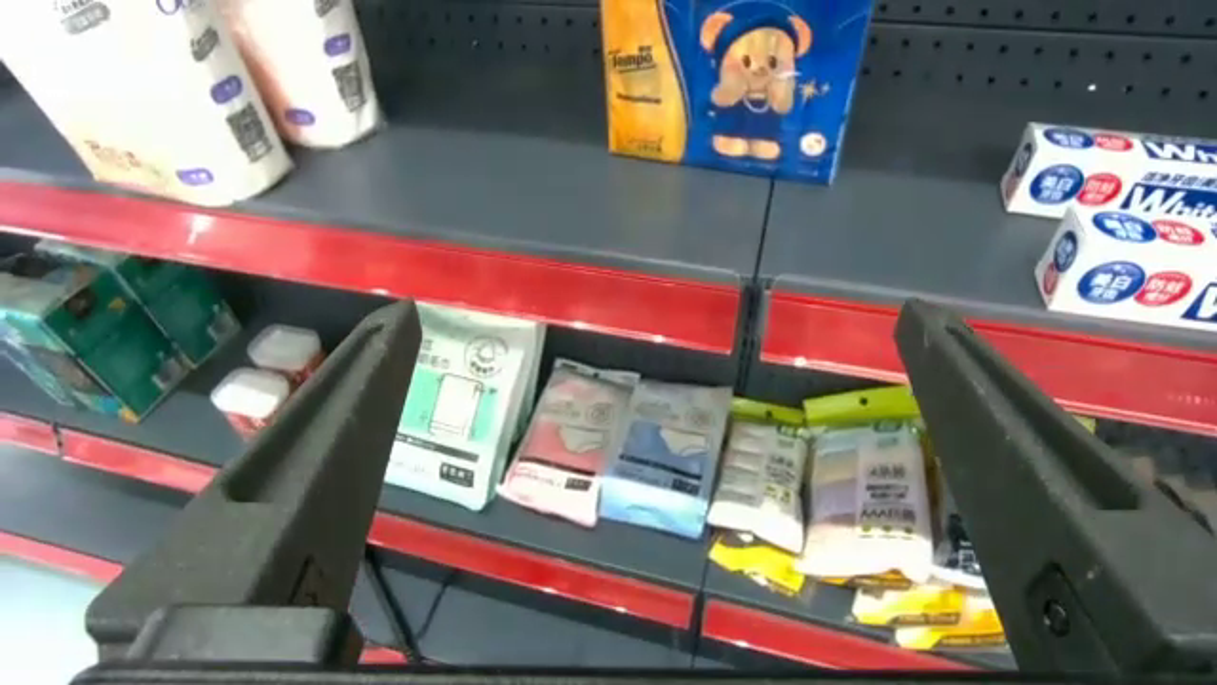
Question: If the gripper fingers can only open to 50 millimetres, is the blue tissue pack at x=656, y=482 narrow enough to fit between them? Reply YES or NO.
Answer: NO

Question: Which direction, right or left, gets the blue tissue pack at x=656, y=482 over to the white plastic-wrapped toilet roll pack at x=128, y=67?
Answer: Left

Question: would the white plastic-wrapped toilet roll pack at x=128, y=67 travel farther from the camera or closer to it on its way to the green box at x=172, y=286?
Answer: Farther

